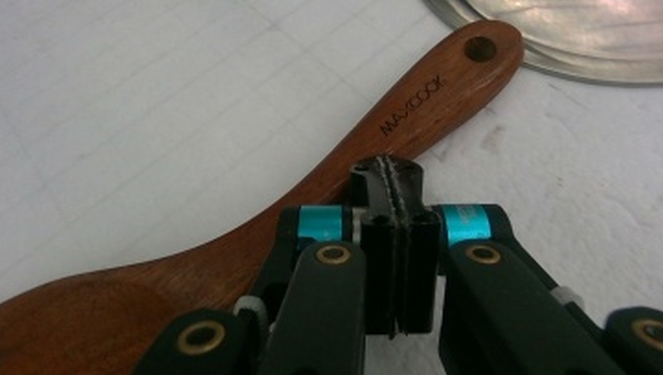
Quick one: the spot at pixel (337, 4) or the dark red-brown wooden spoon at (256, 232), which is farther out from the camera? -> The spot at pixel (337, 4)
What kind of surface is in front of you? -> It is a whitish surface with faint lines on part of it.
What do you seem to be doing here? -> Reaching for a wooden utensil
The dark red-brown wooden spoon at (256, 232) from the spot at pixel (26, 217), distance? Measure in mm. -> 83 mm
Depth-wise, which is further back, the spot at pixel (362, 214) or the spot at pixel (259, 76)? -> The spot at pixel (259, 76)
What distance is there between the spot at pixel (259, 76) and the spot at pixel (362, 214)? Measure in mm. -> 85 mm
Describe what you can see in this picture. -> A black gripper with teal parts and its jaws closed is over a reddish-brown wooden utensil marked MAXCOOK, with part of a round, shiny metal object at the top right.
